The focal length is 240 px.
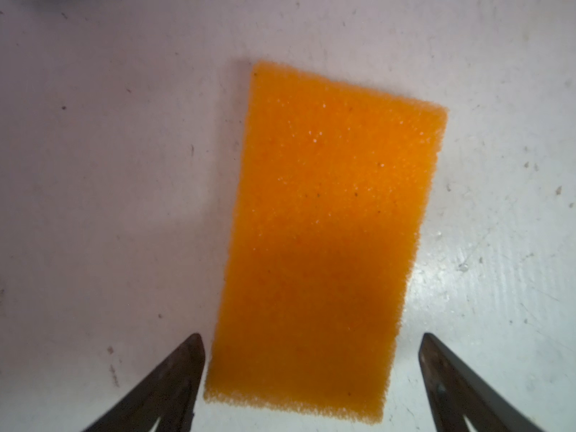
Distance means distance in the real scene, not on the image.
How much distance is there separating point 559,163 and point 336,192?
0.104 metres

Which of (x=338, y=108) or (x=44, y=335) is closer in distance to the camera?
(x=338, y=108)

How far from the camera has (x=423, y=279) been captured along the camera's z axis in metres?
0.106

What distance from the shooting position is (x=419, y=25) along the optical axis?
0.093 metres

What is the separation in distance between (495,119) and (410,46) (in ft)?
0.157

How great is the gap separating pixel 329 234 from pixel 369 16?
0.084 metres

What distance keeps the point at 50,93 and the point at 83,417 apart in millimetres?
129

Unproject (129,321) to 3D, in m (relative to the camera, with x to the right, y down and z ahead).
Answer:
(-0.068, 0.043, 0.113)

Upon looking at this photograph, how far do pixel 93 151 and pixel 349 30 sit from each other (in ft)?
0.369

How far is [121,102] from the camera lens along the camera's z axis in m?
0.102

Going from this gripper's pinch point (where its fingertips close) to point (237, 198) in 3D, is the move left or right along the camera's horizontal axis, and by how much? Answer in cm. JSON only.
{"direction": "left", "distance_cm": 3.0}

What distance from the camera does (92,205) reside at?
0.107 metres

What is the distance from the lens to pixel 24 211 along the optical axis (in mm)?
109

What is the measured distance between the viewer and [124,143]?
10.4 centimetres

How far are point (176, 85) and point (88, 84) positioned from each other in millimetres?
33

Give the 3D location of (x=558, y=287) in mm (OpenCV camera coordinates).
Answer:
(130, 32, 104)

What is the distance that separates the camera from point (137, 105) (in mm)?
102

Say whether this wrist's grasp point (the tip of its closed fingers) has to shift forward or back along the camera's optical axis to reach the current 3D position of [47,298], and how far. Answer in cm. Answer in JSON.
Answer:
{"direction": "forward", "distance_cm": 1.9}

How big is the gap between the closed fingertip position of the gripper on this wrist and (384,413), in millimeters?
60

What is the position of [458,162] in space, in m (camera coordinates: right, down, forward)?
(0.075, -0.022, 0.099)

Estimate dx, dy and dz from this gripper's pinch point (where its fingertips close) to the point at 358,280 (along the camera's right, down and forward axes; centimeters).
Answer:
(2.2, -2.3, 0.7)

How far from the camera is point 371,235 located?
9.9 centimetres

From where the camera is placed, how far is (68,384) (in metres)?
0.117
